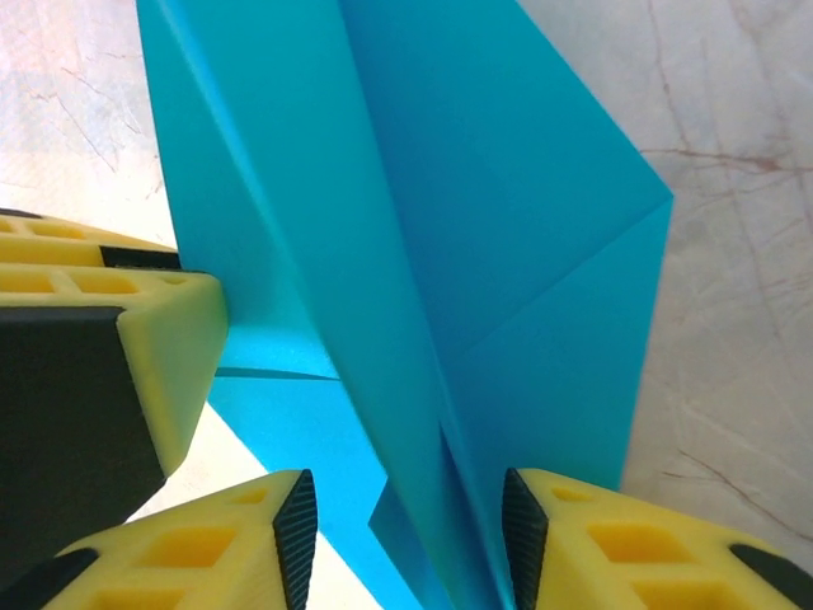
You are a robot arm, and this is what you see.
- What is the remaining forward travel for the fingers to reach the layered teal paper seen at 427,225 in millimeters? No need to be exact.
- approx. 29mm
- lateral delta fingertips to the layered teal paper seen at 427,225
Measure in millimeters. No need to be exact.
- 4mm to the right
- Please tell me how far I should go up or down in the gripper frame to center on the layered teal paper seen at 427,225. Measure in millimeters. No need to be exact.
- 43mm up
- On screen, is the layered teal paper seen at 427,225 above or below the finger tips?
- above
